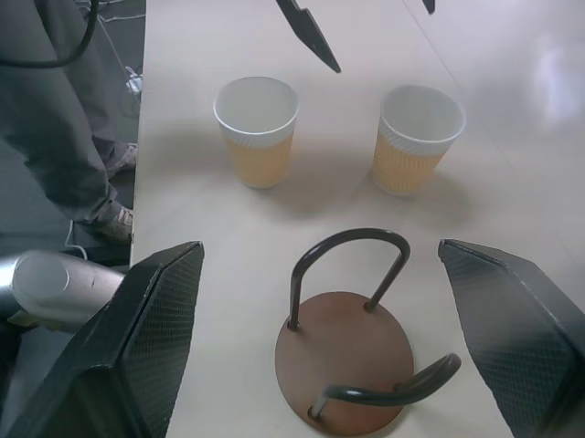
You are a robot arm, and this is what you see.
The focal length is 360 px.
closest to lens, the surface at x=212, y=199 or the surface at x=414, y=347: The surface at x=414, y=347
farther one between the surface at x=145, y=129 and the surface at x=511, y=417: The surface at x=145, y=129
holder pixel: x=348, y=347
